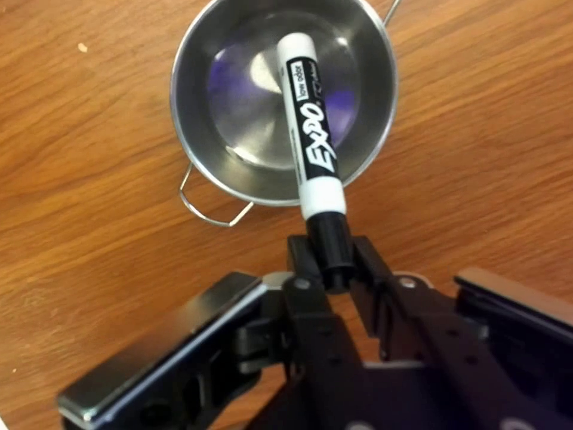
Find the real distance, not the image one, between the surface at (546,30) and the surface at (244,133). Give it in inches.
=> approx 6.8 inches
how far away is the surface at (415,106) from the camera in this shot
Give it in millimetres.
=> The surface at (415,106) sits about 257 millimetres away.
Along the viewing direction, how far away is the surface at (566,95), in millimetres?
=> 254 millimetres, roughly.
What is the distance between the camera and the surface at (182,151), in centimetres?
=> Maybe 26.9 centimetres.
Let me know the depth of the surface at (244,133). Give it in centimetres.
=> 25.7 centimetres, roughly.
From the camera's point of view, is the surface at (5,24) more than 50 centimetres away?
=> No.
